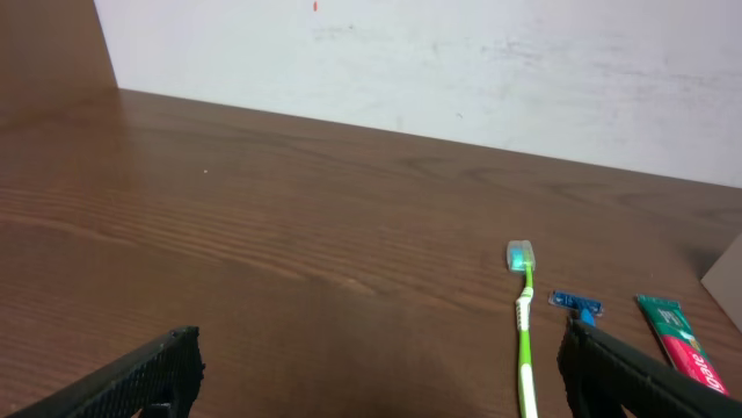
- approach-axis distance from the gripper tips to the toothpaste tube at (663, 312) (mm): 175
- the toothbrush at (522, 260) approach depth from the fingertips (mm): 228
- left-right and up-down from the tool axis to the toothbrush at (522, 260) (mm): right: 140; down: 127
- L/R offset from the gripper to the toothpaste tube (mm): right: 246
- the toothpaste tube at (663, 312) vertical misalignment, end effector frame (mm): down: 145
